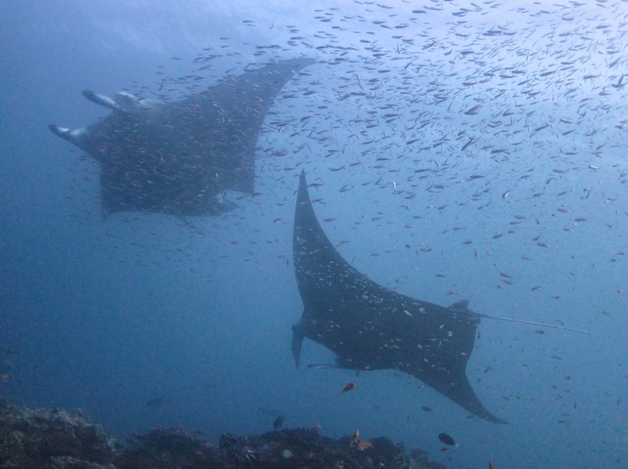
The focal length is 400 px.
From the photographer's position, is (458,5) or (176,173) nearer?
(176,173)

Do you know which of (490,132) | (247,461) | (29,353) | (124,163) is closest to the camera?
(247,461)

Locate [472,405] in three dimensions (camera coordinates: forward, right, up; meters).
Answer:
(7.89, 3.17, -3.42)

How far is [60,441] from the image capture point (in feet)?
18.0

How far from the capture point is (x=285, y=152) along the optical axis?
12860 mm

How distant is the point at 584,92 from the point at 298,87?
53.3 feet

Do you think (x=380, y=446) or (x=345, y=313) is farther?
(x=345, y=313)

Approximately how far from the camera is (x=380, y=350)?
27.0ft

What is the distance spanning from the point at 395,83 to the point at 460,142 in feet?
31.6

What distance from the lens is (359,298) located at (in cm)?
841

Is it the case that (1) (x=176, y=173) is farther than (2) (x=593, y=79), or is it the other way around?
(2) (x=593, y=79)

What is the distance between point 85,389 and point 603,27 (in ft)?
149

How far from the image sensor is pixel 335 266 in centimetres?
884

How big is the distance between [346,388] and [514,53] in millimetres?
19490

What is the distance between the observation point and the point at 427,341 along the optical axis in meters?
7.96

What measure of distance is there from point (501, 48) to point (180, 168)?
17077 mm

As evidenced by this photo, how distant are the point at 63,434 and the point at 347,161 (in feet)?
125

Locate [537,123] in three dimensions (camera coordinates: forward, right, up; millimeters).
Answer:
(24886, 13945, 6913)

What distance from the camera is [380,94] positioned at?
78.1 feet

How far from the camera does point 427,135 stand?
96.4ft

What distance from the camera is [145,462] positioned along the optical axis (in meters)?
5.82

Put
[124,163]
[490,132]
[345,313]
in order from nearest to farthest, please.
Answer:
1. [345,313]
2. [124,163]
3. [490,132]

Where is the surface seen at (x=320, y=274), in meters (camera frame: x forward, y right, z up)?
(8.85, 0.15, -0.89)
